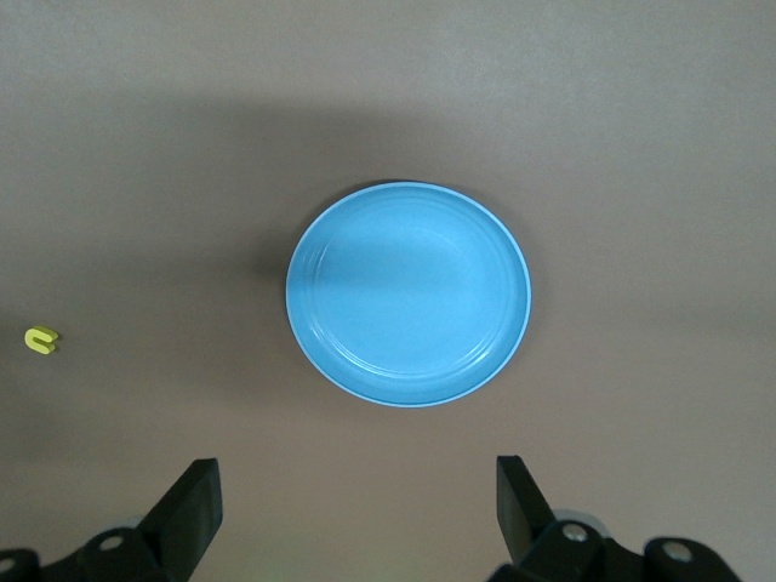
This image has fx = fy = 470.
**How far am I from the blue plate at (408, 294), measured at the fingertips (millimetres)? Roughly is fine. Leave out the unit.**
240

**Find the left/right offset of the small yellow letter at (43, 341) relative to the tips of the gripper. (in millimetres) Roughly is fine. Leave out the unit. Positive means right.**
-314

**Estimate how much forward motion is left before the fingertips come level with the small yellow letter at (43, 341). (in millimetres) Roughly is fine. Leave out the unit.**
277

